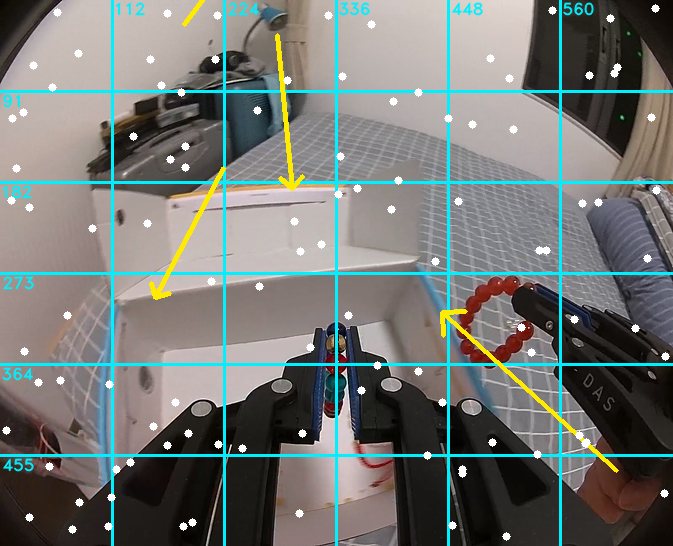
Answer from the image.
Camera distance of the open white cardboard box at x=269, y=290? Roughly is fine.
25 cm
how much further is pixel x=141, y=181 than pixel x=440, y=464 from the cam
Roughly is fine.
42 cm
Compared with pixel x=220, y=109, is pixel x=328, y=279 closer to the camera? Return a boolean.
True
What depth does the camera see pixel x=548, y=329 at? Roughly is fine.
10 cm
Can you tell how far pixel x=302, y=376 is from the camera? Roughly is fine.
8 cm
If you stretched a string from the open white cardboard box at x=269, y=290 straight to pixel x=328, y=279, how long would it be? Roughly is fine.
6 cm
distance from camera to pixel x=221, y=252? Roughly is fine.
42 cm
